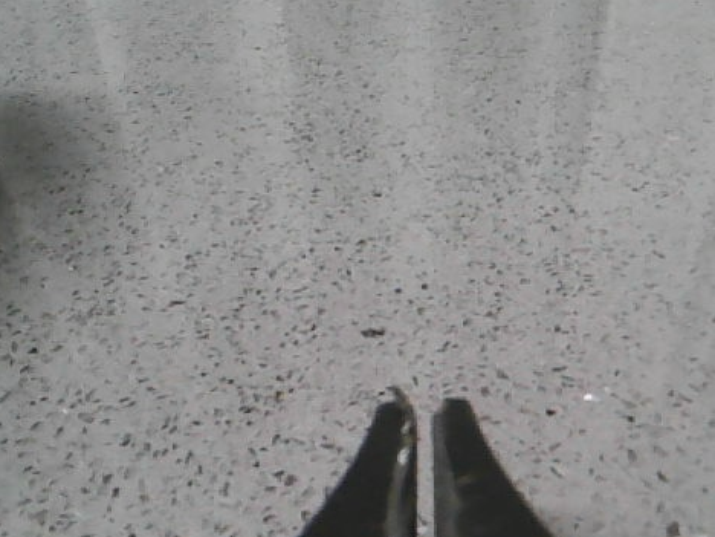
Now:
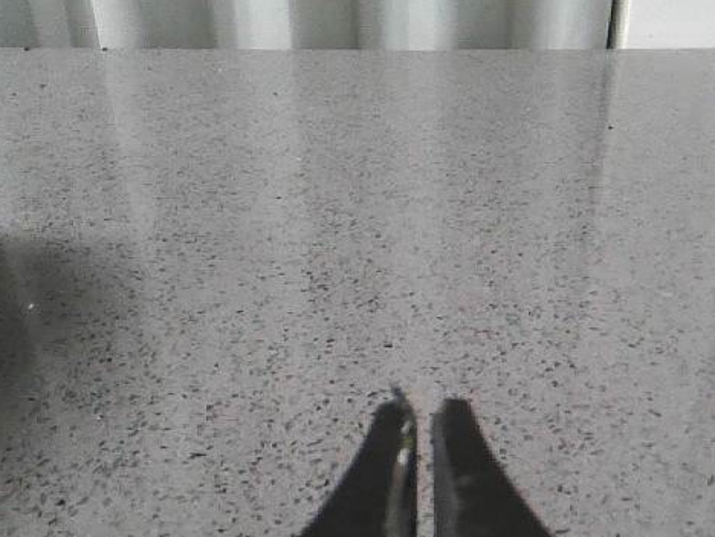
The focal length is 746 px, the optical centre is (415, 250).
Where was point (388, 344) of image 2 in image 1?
[377, 194]
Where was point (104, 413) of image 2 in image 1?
[77, 264]
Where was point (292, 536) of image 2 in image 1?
[278, 378]
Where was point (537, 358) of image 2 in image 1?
[535, 204]
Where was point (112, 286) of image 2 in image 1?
[81, 139]
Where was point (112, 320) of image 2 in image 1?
[82, 173]
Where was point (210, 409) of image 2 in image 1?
[189, 258]
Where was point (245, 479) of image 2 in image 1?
[227, 325]
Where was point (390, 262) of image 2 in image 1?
[378, 112]
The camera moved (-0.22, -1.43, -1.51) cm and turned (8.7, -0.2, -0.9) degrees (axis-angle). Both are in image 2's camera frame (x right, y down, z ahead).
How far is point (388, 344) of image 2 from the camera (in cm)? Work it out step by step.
In image 1: (377, 194)
Lens distortion: small
With the camera's turn undone = (377, 194) rotated by (-8.7, 0.2, 0.9) degrees = (380, 307)
Parallax in y = 307 − 344 = -37 px
Pixels from centre = 307 − 250 = 57 px
Depth = (focal length × move down − pixels from centre × move ahead) ÷ parallax = (746 × (-1.43) − 57 × (-1.51)) ÷ (-37) = (-1066.78 − (-86.07)) ÷ (-37) = -980.71 ÷ (-37) = 26.5 cm
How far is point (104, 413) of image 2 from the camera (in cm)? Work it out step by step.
In image 1: (77, 264)
Lens distortion: small
With the camera's turn undone = (77, 264) rotated by (-8.7, 0.2, 0.9) degrees = (74, 373)
Parallax in y = 373 − 413 = -40 px
Pixels from centre = 373 − 250 = 123 px
Depth = (focal length × move down − pixels from centre × move ahead) ÷ parallax = (746 × (-1.43) − 123 × (-1.51)) ÷ (-40) = (-1066.78 − (-185.73)) ÷ (-40) = -881.05 ÷ (-40) = 22.0 cm
